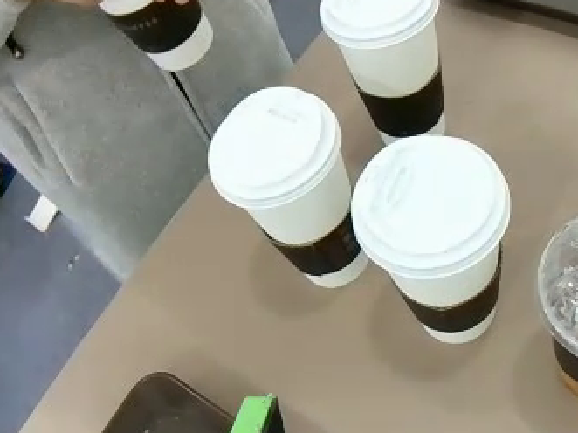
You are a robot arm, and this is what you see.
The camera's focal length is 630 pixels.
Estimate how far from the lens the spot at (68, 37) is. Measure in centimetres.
approx. 54.3 cm
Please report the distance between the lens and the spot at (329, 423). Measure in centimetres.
approx. 46.4 cm
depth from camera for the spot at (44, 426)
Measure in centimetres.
approx. 54.1 cm
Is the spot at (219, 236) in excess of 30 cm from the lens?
yes
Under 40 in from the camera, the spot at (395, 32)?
yes
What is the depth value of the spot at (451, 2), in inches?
approx. 25.8 in
